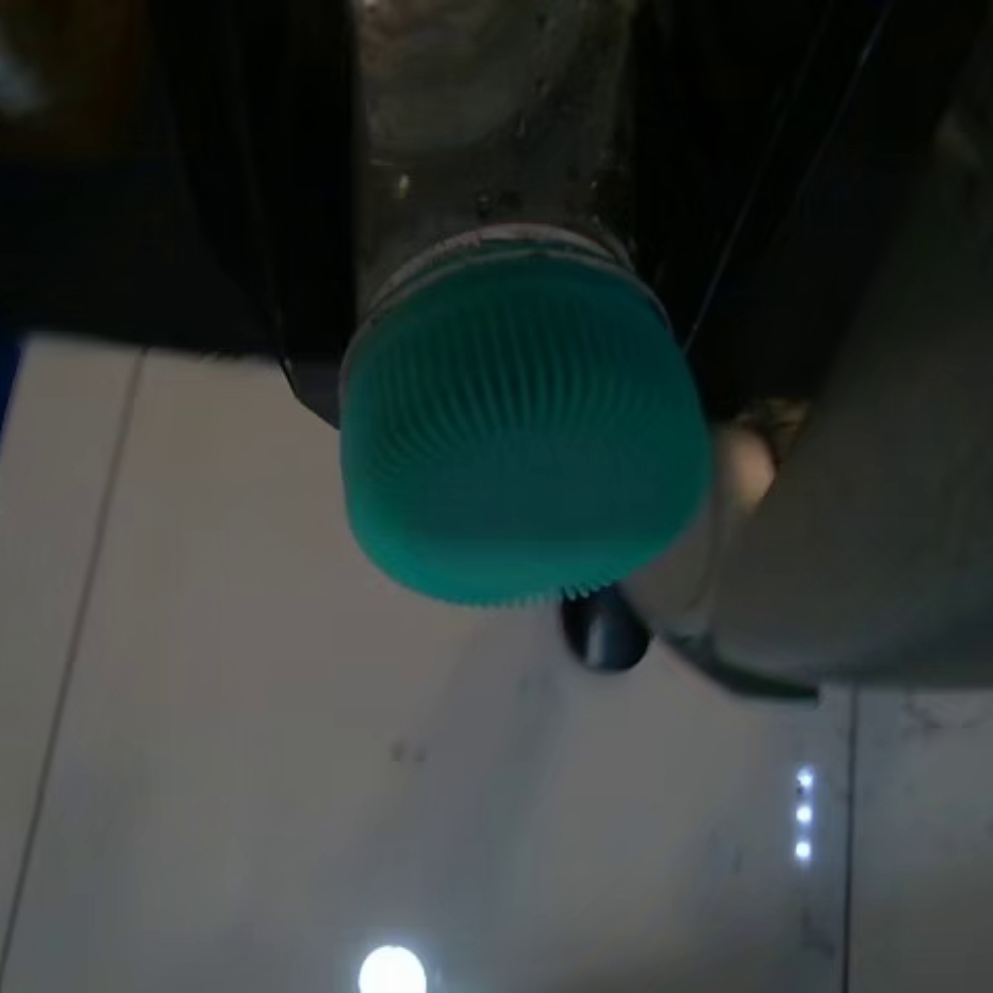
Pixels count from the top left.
Measured across, the green ribbed cap comes to 3 cm.
In this image, the depth of the green ribbed cap is roughly 6 cm.
